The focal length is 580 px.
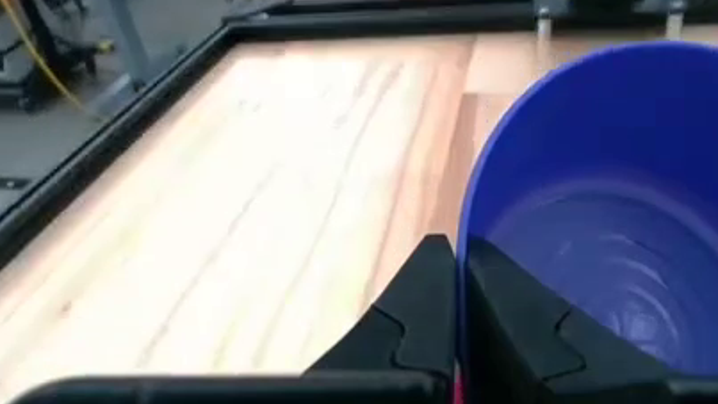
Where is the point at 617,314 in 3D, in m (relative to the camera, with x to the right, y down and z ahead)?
(0.064, 0.028, 0.141)

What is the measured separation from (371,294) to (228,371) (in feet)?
0.24

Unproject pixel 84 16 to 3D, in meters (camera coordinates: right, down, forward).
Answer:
(-1.521, -1.034, 3.260)

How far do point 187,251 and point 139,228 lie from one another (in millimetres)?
48

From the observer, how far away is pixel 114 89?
2718mm

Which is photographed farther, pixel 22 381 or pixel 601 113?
pixel 22 381

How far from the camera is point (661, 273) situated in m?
0.15

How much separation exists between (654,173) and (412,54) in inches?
15.12

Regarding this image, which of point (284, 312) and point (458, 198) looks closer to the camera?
point (284, 312)

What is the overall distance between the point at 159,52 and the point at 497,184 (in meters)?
2.96

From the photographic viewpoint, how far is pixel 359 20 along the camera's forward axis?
0.56 m

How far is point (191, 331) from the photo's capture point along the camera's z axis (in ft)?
0.95

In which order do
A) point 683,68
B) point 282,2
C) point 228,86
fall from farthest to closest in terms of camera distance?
1. point 282,2
2. point 228,86
3. point 683,68

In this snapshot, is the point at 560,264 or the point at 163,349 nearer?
the point at 560,264

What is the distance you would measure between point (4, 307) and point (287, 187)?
0.17m

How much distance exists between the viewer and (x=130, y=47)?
8.688 feet

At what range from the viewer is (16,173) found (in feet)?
7.34

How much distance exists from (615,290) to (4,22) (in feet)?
9.86

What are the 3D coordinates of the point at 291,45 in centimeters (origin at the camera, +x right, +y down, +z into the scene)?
(-6.6, -15.6, 57.0)

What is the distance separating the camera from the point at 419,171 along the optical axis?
0.36 metres

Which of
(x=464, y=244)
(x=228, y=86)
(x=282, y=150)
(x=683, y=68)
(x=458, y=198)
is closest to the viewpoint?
(x=464, y=244)

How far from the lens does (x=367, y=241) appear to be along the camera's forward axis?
0.32 m

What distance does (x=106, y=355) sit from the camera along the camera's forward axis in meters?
0.29
